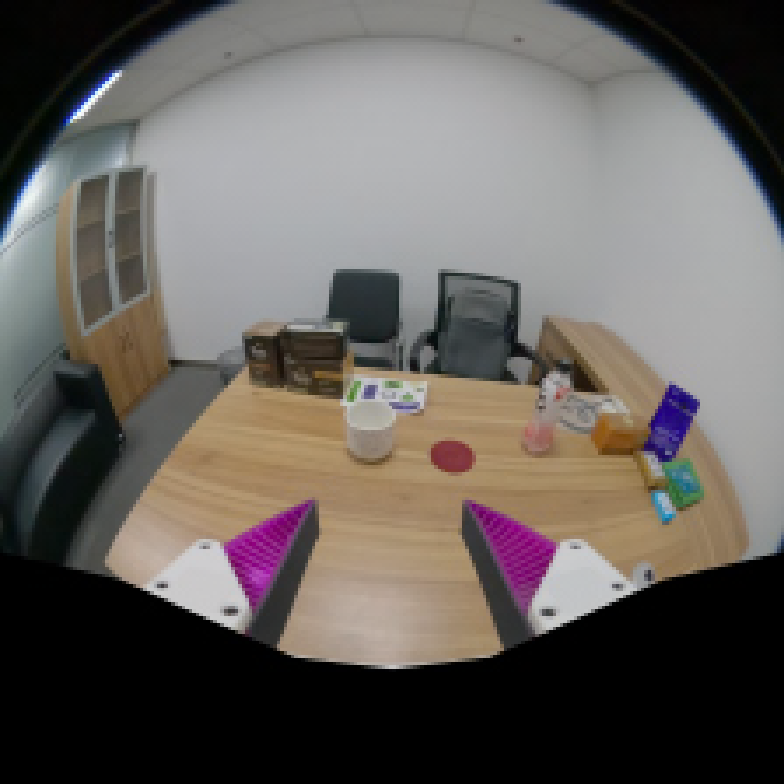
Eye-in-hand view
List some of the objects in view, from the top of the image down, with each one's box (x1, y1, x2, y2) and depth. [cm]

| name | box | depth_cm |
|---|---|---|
| black office chair | [410, 270, 550, 382] | 132.2 |
| black office chair | [326, 270, 402, 368] | 157.3 |
| brown cardboard box | [280, 318, 350, 360] | 65.6 |
| brown cardboard box | [242, 322, 284, 388] | 67.7 |
| brown cardboard box | [284, 354, 354, 399] | 69.5 |
| pink plastic bottle | [522, 360, 574, 455] | 50.6 |
| white printed paper | [340, 374, 427, 413] | 75.6 |
| white mug | [346, 402, 396, 462] | 59.7 |
| orange box | [592, 413, 651, 455] | 54.6 |
| dark red round coaster | [430, 441, 476, 472] | 58.0 |

